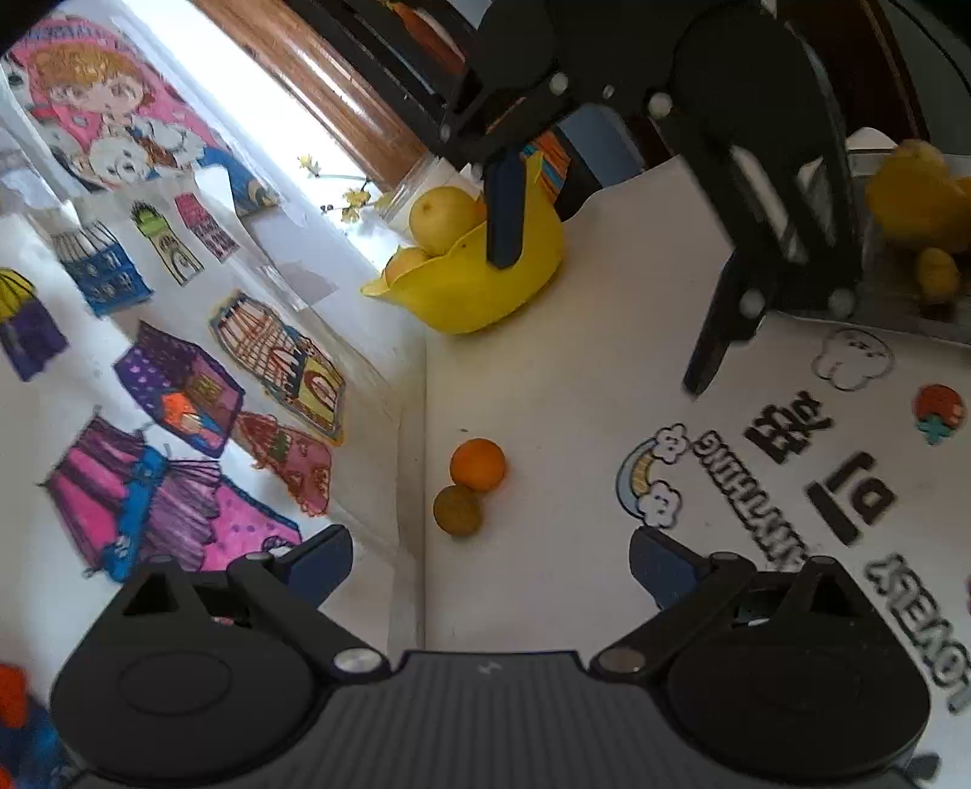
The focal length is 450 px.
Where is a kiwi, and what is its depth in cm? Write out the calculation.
Location: (457, 511)
Edges: (458, 484), (458, 538)
Apparent span = 538 - 484 = 54 px
Real span ≈ 3.0 cm
Distance = focal length * real span / apparent span = 450 * 3.0 / 54 = 25.0 cm
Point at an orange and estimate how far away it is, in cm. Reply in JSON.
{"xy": [478, 462], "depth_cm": 25.8}
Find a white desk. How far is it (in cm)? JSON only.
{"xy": [578, 377], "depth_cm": 28.6}
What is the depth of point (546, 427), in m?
0.272
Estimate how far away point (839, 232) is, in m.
0.077
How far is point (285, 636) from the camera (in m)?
0.065
